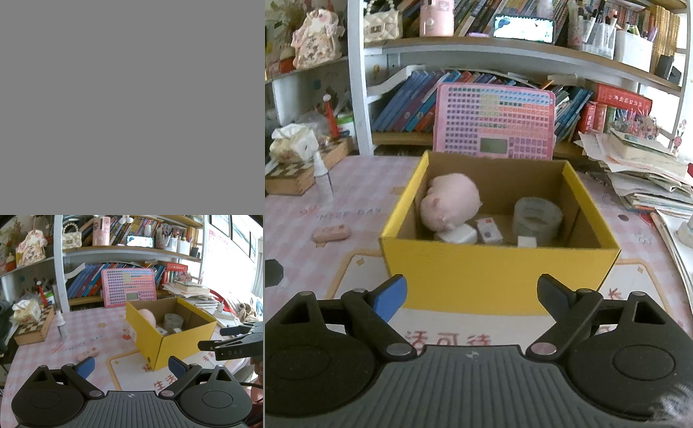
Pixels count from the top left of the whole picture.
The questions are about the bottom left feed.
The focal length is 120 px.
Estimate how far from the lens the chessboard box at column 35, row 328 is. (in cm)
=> About 37.1 centimetres
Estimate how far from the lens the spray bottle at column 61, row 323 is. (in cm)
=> About 35.8 centimetres
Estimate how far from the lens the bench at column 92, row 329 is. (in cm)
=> About 46.4 centimetres
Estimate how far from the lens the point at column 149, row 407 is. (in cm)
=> About 5.0 centimetres
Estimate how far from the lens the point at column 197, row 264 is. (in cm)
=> About 92.1 centimetres
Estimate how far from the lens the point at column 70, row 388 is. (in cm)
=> About 6.0 centimetres
